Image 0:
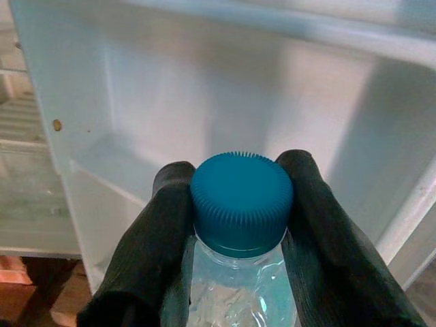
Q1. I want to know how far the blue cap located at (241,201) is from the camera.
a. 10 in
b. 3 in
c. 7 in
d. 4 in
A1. b.

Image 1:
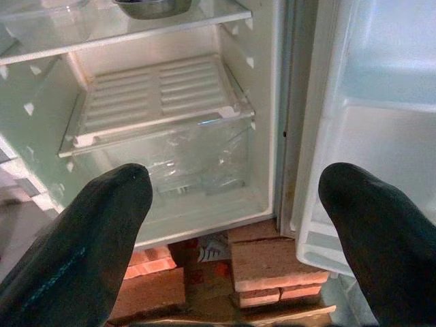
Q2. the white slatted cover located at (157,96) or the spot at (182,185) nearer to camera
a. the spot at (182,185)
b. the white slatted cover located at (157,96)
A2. b.

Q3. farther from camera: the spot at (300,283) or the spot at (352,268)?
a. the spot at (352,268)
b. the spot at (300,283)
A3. b.

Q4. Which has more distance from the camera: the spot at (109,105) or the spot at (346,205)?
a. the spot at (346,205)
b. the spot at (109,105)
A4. b.

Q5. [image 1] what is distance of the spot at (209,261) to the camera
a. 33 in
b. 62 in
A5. a.

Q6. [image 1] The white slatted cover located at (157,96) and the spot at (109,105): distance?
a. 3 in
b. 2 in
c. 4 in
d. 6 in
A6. c.

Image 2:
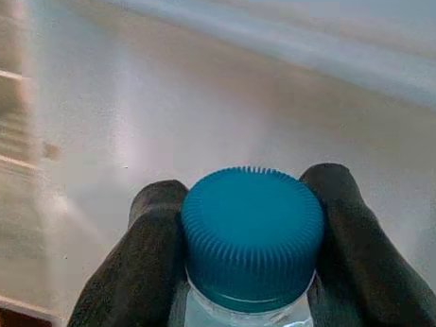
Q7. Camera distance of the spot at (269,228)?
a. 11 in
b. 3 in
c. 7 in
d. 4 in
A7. b.

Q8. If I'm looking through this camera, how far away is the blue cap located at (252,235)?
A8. 3 in

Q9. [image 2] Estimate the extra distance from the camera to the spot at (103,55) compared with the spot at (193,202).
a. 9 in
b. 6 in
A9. a.

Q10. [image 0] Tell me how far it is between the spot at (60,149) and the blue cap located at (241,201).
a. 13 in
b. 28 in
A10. a.

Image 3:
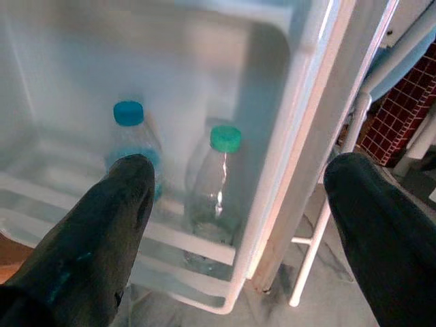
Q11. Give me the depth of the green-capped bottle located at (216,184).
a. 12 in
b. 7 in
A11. a.

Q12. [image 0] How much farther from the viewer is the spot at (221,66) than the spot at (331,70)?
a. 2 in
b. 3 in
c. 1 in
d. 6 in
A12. a.

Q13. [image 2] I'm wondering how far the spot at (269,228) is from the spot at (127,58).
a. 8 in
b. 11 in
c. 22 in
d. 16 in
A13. b.

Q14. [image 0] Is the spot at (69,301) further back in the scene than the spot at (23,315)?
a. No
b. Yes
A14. a.

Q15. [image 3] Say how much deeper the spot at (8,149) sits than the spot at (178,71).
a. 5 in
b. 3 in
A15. b.

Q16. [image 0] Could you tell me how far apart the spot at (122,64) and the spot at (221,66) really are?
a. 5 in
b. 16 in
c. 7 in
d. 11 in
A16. a.

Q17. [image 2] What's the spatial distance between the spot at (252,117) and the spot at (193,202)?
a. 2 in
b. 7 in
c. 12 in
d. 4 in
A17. b.

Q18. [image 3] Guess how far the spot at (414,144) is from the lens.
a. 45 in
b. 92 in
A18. a.

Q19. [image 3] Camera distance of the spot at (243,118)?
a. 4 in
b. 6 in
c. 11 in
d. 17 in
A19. c.

